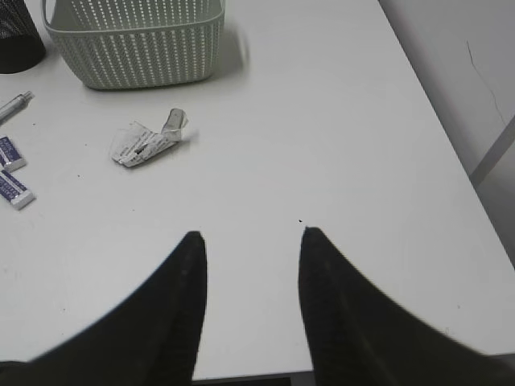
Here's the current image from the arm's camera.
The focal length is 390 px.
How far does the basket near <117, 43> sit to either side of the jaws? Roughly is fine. Left: 6 inches.
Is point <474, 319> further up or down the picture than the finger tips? Point <474, 319> is further down in the picture.
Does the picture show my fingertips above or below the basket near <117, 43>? In the picture, the fingertips are below the basket near <117, 43>.
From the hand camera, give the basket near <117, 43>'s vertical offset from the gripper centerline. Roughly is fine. Up: 1 inch.
